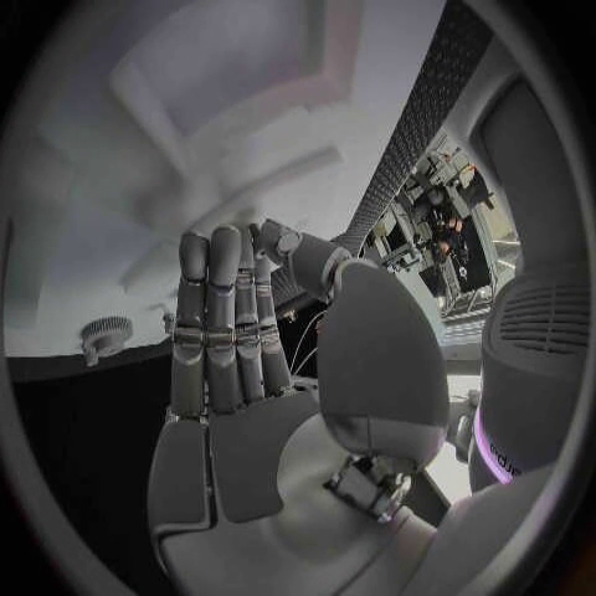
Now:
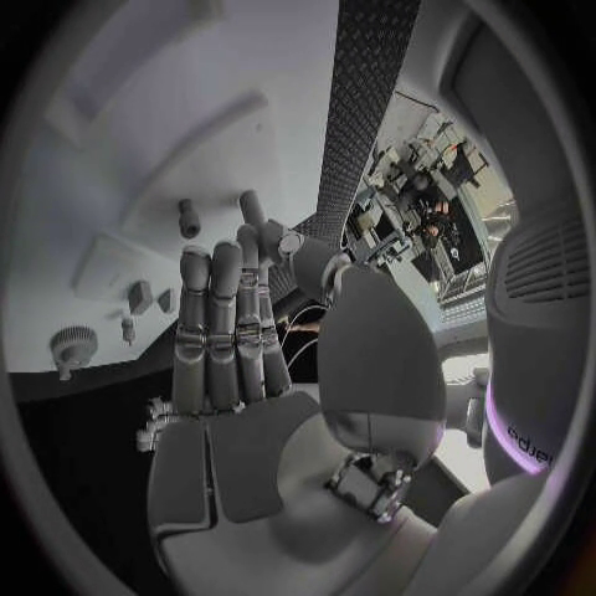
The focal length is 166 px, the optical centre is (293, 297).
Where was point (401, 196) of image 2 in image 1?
[415, 208]
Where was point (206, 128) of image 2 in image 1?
[291, 164]
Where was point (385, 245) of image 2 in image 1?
[396, 256]
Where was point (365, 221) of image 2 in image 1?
[378, 229]
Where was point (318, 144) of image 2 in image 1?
[365, 181]
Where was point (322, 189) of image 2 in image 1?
[358, 209]
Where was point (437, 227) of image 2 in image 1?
[448, 244]
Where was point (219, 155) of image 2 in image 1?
[292, 186]
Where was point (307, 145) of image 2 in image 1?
[357, 182]
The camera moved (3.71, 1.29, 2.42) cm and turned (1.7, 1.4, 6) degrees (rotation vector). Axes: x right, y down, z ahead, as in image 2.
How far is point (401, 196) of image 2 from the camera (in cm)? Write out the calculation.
In image 1: (415, 208)
Lens distortion: too large to triangulate
Depth ≈ 181.6 cm
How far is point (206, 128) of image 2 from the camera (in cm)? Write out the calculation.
In image 1: (291, 164)
Lens distortion: too large to triangulate
Depth ≈ 6.5 cm
